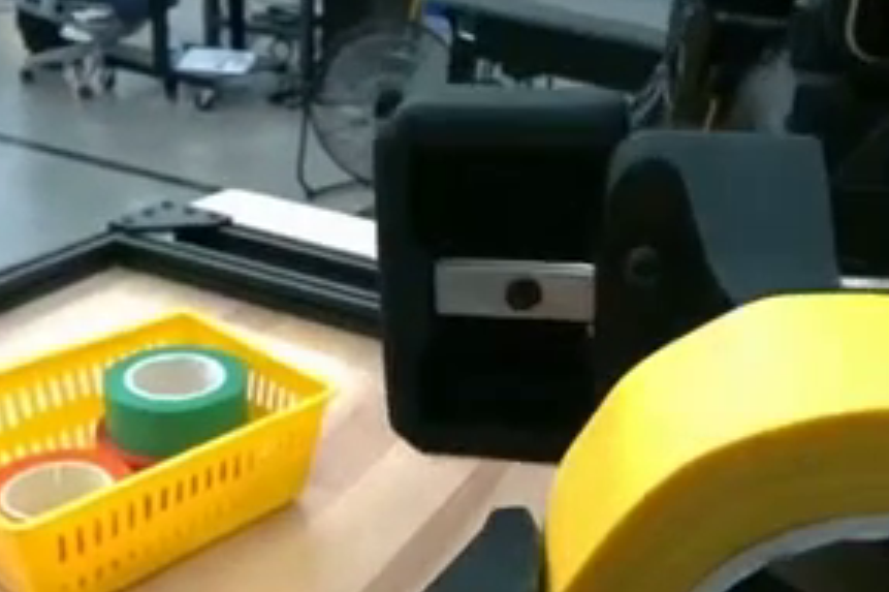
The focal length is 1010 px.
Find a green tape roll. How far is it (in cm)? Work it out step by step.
Location: (175, 388)
Endpoints: (106, 402), (246, 402)
Apparent size = 246 - 106 = 140 px
Physical size ≈ 5.8 cm
Depth = focal length * physical size / apparent size = 1010 * 5.8 / 140 = 41.8 cm
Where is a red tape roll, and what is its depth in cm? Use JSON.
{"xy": [38, 481], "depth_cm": 41.5}
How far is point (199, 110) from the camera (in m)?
4.077
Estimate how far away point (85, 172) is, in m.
3.338
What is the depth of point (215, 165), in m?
3.463
